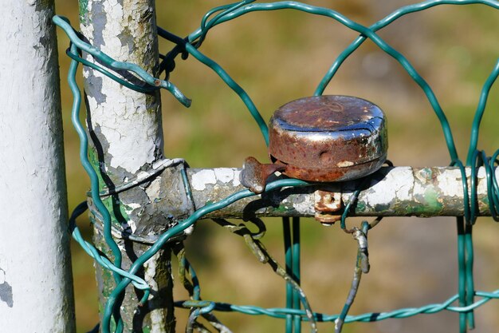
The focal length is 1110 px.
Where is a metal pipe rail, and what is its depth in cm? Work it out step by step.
Position in the image: (295, 200)
Endpoints: (91, 206), (486, 190)
Apparent size = sqrt((486 - 91)^2 + (206 - 190)^2) = 395 px
True size ≈ 19.1 cm
Depth = focal length * true size / apparent size = 1110 * 19.1 / 395 = 53.7 cm
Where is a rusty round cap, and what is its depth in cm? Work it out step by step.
Position in the image: (328, 138)
Endpoints: (270, 138), (387, 138)
Apparent size = 387 - 270 = 117 px
True size ≈ 5.4 cm
Depth = focal length * true size / apparent size = 1110 * 5.4 / 117 = 51.2 cm
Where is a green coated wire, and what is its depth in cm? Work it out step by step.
Position in the image: (115, 63)
Endpoints: (52, 20), (189, 103)
Apparent size = sqrt((189 - 52)^2 + (103 - 20)^2) = 160 px
True size ≈ 7.3 cm
Depth = focal length * true size / apparent size = 1110 * 7.3 / 160 = 50.6 cm
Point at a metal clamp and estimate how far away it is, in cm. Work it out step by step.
Position in the image: (328, 204)
Endpoints: (324, 223), (332, 184)
Apparent size = sqrt((332 - 324)^2 + (223 - 184)^2) = 40 px
True size ≈ 1.9 cm
Depth = focal length * true size / apparent size = 1110 * 1.9 / 40 = 52.7 cm
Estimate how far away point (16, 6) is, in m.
0.504
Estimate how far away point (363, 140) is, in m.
0.514
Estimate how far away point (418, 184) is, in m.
0.537
